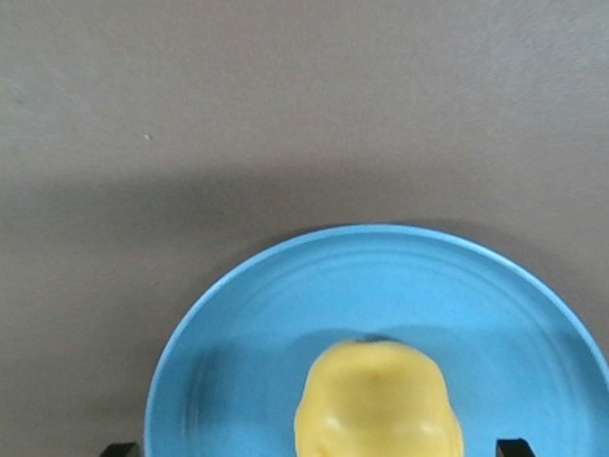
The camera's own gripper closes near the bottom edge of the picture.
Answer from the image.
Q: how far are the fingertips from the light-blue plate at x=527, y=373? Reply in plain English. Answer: From the fingertips, the distance to the light-blue plate comes to 11cm.
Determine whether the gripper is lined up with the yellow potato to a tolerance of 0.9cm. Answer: no
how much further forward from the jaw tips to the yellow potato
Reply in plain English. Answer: Depth-wise, along the approach, the yellow potato lies in front of the fingers by 4cm.
